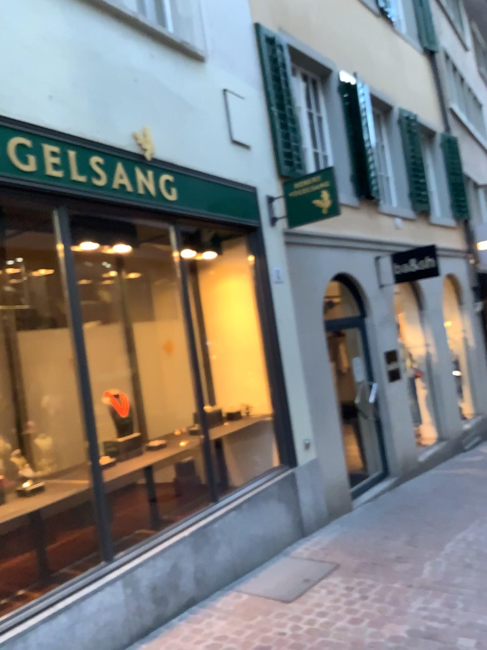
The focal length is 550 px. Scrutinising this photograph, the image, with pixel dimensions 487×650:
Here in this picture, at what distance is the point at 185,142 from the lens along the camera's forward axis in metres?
4.39

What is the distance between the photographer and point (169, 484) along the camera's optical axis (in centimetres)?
464

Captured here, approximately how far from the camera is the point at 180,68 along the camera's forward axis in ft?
14.9

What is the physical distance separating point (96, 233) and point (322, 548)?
3.28 meters

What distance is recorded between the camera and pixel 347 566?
4305 millimetres

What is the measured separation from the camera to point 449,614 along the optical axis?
3.31 metres

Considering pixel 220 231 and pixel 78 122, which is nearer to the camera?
pixel 78 122

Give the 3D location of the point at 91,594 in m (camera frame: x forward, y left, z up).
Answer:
(3.03, 0.84, -1.54)

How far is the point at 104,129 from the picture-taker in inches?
144

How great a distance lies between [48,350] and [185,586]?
186 cm

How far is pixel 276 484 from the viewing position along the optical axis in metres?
4.80

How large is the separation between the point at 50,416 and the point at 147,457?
75 centimetres

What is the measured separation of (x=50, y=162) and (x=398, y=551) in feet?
13.0

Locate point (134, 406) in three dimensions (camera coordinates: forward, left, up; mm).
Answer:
(4129, 818, -669)

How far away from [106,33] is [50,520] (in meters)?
3.67

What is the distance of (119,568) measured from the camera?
128 inches

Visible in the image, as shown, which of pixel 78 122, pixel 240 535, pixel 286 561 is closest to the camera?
pixel 78 122

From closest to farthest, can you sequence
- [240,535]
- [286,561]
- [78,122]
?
[78,122] → [240,535] → [286,561]

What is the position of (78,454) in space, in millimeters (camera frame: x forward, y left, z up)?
(4066, 1222, -1018)

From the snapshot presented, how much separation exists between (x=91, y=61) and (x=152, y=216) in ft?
3.58

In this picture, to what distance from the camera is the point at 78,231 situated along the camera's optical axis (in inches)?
138
